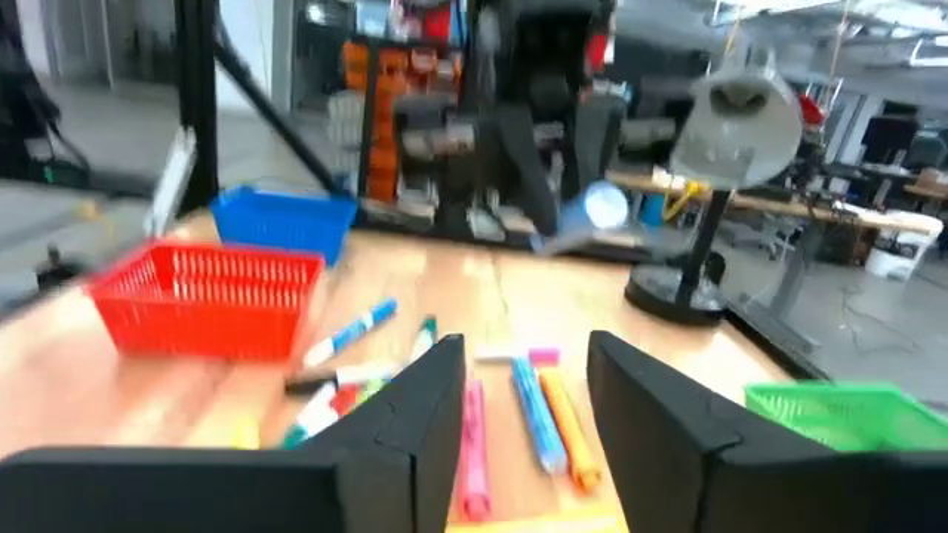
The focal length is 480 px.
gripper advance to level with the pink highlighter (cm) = 12.3
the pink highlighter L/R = left
